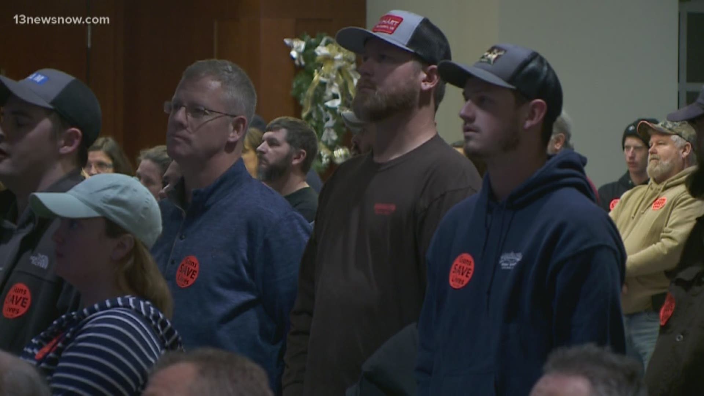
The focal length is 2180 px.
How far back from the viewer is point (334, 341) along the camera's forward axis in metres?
6.15

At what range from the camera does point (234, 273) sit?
670 cm

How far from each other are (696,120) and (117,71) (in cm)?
1212

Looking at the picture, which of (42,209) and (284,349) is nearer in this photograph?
(42,209)

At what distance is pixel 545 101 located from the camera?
220 inches

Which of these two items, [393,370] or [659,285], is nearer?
[393,370]

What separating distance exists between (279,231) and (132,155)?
1214 cm

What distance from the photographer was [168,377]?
3920mm

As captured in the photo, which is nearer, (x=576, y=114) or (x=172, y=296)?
(x=172, y=296)

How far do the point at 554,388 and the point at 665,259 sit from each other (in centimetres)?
752

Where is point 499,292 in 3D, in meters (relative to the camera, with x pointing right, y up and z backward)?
(0.35, -0.23, -5.20)

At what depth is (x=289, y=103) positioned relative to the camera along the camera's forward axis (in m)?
17.8

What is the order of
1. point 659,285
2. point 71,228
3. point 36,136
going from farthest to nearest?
point 659,285 > point 36,136 > point 71,228

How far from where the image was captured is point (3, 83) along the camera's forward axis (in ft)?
22.1

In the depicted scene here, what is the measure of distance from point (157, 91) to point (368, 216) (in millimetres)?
12722

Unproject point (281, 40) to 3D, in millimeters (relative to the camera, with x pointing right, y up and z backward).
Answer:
(-574, 1291, -17812)

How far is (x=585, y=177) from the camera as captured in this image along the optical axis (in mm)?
5391

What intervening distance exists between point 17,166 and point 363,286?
1331 millimetres

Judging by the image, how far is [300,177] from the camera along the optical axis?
1227 cm

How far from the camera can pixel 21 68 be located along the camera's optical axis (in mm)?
18500

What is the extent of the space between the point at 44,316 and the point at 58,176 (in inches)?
40.3

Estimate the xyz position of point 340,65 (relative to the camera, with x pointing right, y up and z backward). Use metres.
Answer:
(-0.10, 1.07, -17.58)

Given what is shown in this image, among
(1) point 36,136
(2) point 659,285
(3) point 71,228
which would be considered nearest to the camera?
(3) point 71,228
